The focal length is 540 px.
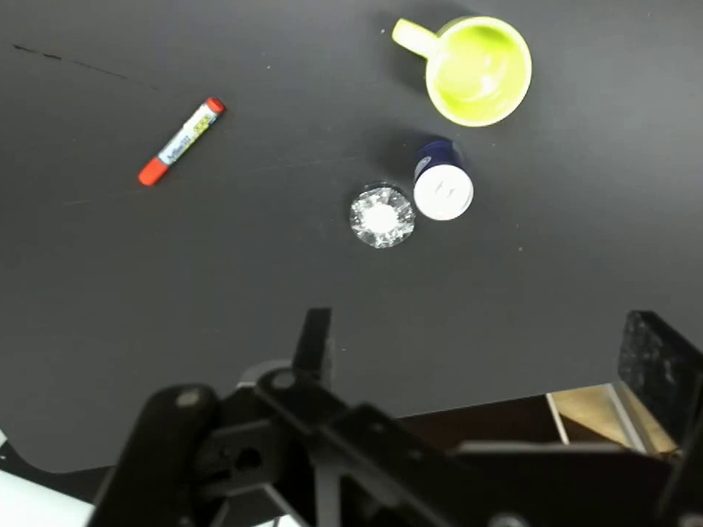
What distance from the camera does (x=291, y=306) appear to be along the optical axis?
0.679 m

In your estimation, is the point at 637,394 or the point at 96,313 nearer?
the point at 637,394

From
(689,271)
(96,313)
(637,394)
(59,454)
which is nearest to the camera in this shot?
(637,394)

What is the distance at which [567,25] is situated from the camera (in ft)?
1.646

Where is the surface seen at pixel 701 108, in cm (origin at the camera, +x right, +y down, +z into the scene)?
(35.0, -15.5, 52.0)

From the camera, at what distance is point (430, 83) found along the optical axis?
0.447 metres

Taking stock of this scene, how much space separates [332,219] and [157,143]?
20.7 centimetres

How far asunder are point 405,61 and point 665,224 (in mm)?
336

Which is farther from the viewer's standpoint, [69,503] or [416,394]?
[69,503]

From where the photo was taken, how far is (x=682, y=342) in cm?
12.9

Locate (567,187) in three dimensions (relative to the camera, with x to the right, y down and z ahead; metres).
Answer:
(0.235, -0.082, 0.571)

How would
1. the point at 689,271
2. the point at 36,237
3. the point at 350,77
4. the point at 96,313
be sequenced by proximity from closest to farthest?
the point at 350,77, the point at 689,271, the point at 36,237, the point at 96,313

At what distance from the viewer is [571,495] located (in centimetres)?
8.3

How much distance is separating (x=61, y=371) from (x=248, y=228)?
36.5cm

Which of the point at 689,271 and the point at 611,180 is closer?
the point at 611,180

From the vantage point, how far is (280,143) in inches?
23.07

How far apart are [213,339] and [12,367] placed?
300 millimetres

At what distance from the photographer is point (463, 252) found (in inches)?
24.38

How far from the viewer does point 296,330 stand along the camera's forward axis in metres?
0.696

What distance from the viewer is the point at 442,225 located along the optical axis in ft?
1.992

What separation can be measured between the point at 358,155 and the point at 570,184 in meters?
0.231

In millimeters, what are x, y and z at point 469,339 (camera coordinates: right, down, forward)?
(150, 96, 673)

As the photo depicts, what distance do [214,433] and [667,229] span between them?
61.0 centimetres
